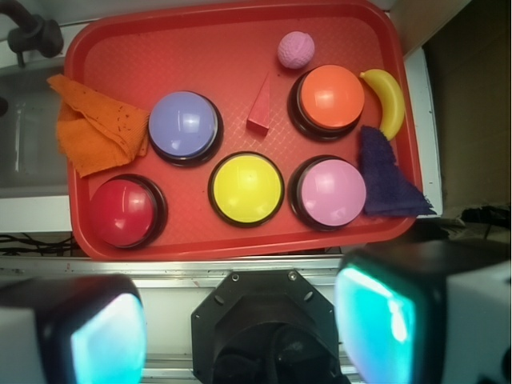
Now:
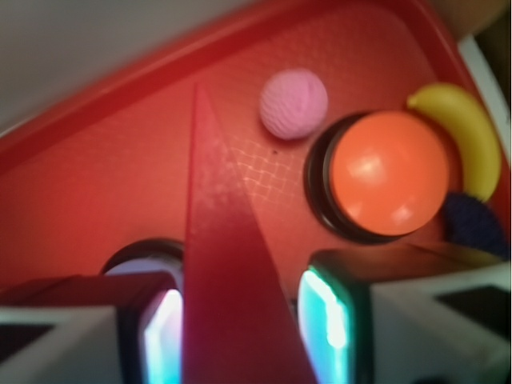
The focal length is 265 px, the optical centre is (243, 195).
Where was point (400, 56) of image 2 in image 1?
[368, 52]
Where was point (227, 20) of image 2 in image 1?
[278, 0]
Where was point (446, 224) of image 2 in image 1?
[361, 145]
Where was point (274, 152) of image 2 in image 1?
[278, 75]
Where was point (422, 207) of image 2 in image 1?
[343, 116]
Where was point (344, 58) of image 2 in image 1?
[335, 42]
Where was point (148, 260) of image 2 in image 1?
[195, 95]
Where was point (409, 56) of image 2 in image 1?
[373, 53]
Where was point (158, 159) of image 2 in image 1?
[215, 58]
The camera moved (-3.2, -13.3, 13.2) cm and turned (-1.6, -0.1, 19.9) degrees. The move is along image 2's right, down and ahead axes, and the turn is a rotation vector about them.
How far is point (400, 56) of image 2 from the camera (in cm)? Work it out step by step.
Same point in image 1: (368, 52)
Lens distortion: too large to triangulate
Depth ≈ 19.1 cm
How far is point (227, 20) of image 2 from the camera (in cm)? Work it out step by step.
Same point in image 1: (278, 0)
Lens distortion: too large to triangulate
Depth ≈ 18.3 cm
